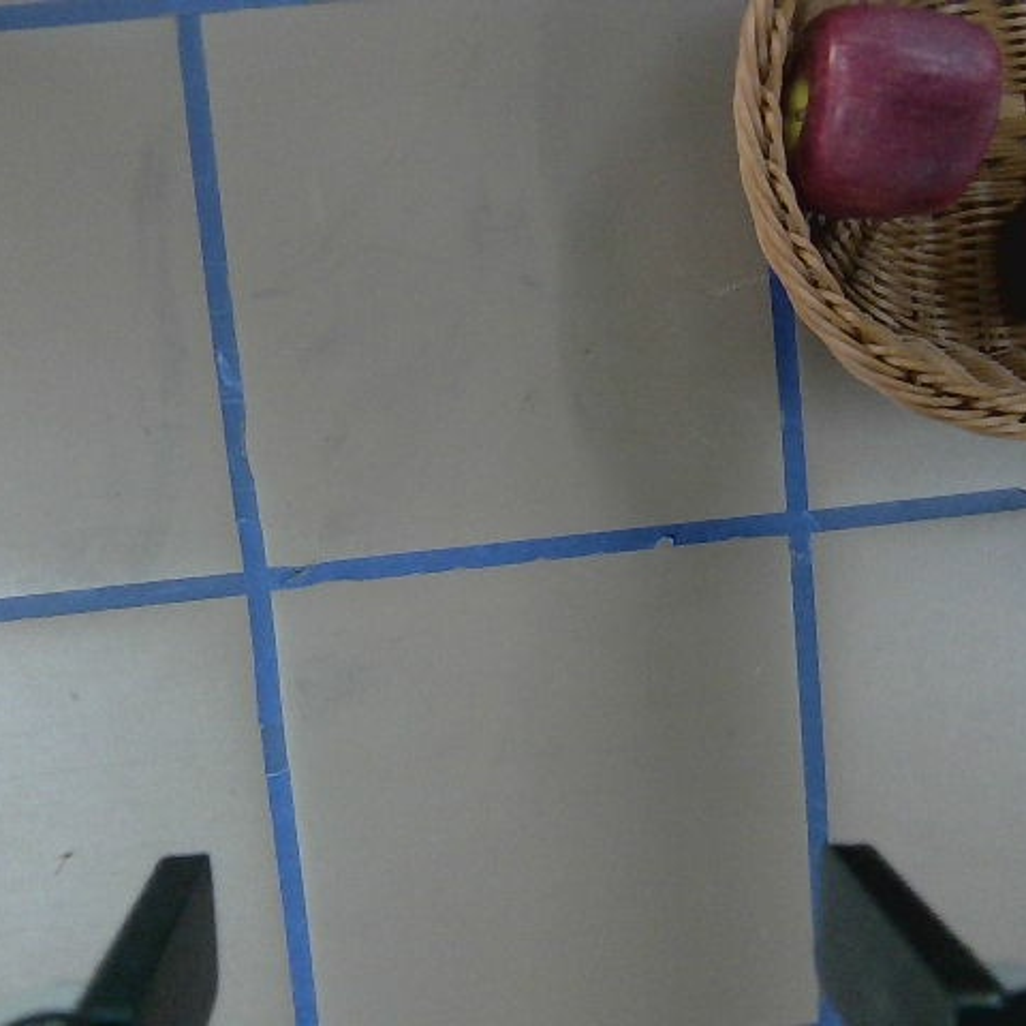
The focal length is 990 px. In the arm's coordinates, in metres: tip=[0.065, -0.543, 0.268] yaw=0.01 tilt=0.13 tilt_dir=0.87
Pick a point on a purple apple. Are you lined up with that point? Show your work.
Purple apple: at (894, 86)
Going straight down, the gripper lands at: (414, 639)
Gap right in the image ≈ 0.164 m
Gap up in the image ≈ 0.199 m
Image right, in the arm's axes = (cos(yaw), sin(yaw)) = (cos(0.01), sin(0.01)) = (1.000, 0.010)
Image up, in the arm's axes = (-sin(yaw), cos(yaw)) = (-0.010, 1.000)
Move = gap right * image right + gap up * image up = 0.164 * (1.000, 0.010) + 0.199 * (-0.010, 1.000) = (0.162, 0.201) m
Target = tip + move = (0.065, -0.543) + (0.162, 0.201) = (0.227, -0.342) m
Length of the move = sqrt(0.162^2 + 0.201^2) = 0.258 m
Lined up (within 0.02 m)? 0.258 >= 0.02, so no
